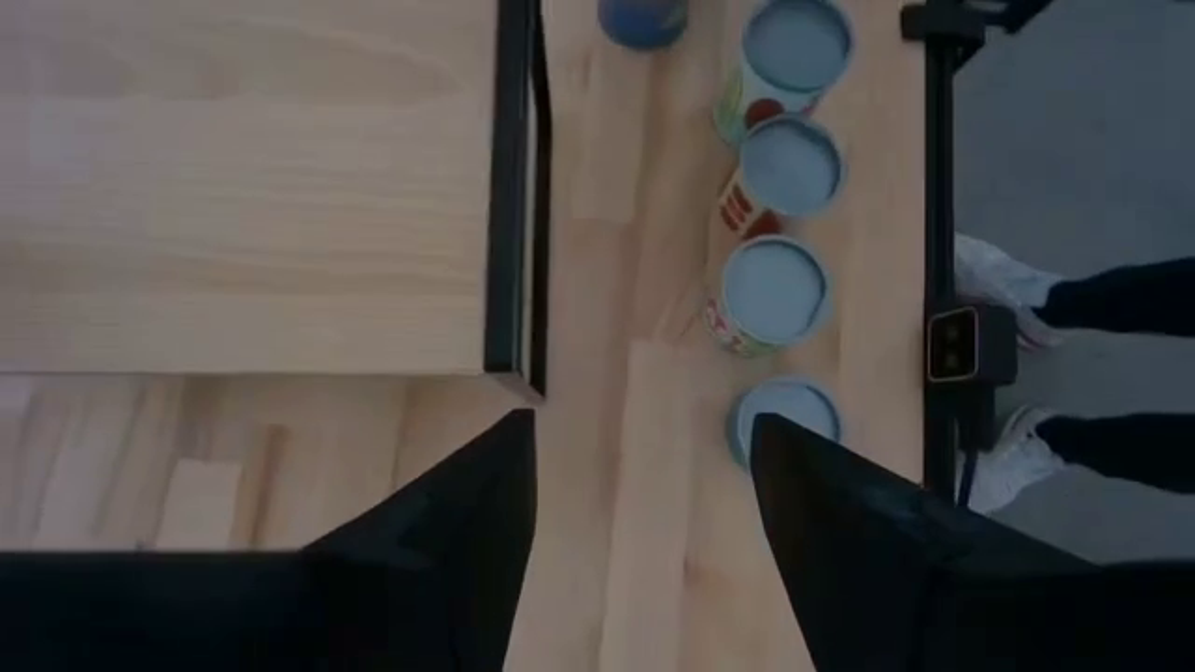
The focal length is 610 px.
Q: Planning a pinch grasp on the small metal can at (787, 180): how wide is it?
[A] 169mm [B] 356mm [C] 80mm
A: [C] 80mm
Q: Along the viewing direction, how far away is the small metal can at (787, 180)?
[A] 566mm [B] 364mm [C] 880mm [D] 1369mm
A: [B] 364mm
